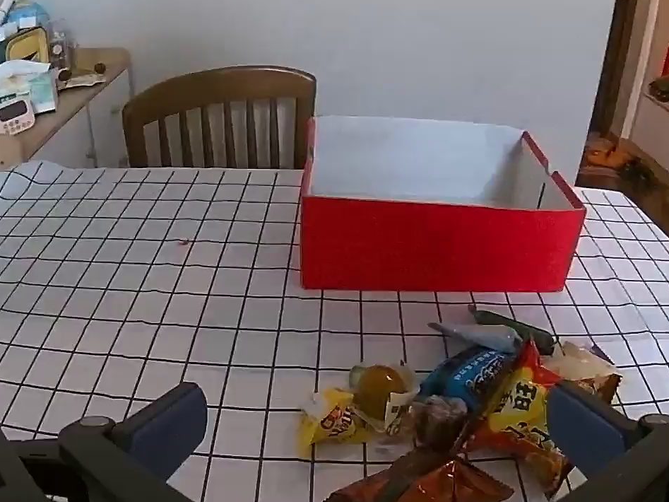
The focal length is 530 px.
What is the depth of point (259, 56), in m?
1.254
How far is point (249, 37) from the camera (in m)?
1.220
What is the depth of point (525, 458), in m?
0.364
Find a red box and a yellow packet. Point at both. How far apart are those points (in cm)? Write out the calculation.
Red box: at (404, 202), depth ≈ 47.2 cm
Yellow packet: at (326, 419), depth ≈ 38.9 cm
Difference in the image plane ≈ 18.4 cm
Depth difference = 47.2 - 38.9 = 8.3 cm
Straight-line distance = √(difference in the image plane² + depth difference²) = √(18.4² + 8.3²) = 20.2 cm
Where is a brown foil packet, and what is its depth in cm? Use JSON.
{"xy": [424, 489], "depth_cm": 30.2}
